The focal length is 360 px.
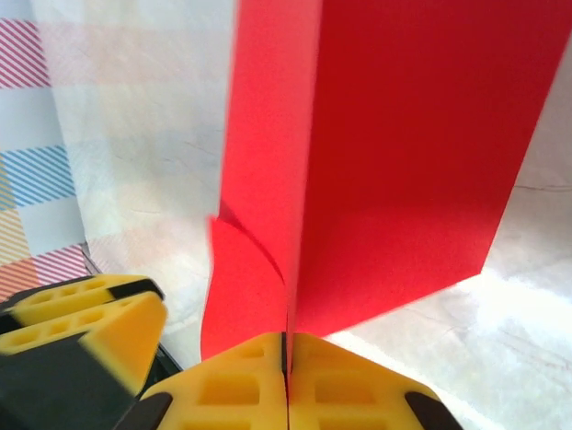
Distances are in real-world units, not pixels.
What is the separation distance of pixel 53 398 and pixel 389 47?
168mm

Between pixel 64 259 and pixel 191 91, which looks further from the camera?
pixel 64 259

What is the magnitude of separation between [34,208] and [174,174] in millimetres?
430

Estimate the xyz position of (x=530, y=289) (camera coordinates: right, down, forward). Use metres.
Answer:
(0.073, 0.022, 0.107)

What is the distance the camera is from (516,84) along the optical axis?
3.75 inches

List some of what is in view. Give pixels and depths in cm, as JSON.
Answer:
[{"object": "red paper", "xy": [405, 151], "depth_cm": 11.7}]

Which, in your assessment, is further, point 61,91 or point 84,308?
point 61,91

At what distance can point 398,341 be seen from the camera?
0.491ft

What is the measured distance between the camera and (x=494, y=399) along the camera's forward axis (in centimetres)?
12.5

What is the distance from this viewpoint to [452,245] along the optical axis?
0.12 meters

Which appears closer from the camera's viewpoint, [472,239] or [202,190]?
[472,239]

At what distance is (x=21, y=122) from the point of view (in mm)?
517

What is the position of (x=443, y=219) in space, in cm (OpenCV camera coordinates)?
(5.2, 0.2, 12.0)

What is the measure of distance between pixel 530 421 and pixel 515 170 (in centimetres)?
8.2

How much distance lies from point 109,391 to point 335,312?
9.7cm

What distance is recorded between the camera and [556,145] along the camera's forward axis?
0.307 ft

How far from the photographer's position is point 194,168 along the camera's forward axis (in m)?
0.24

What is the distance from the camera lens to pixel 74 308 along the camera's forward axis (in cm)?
16.7
